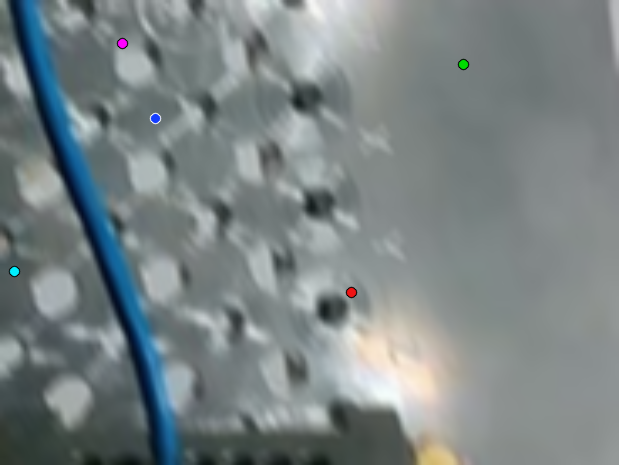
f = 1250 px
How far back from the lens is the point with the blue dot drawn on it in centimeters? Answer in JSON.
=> {"estimate_cm": 22.9}
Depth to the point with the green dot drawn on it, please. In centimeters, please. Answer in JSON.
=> {"estimate_cm": 24.4}
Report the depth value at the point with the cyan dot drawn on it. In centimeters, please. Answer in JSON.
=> {"estimate_cm": 22.0}
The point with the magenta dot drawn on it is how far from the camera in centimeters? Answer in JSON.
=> {"estimate_cm": 22.8}
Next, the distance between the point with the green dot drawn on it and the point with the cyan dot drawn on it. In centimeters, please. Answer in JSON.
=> {"estimate_cm": 9.3}
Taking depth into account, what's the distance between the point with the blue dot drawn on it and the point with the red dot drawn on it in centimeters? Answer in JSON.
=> {"estimate_cm": 4.9}
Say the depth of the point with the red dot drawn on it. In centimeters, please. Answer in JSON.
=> {"estimate_cm": 23.6}
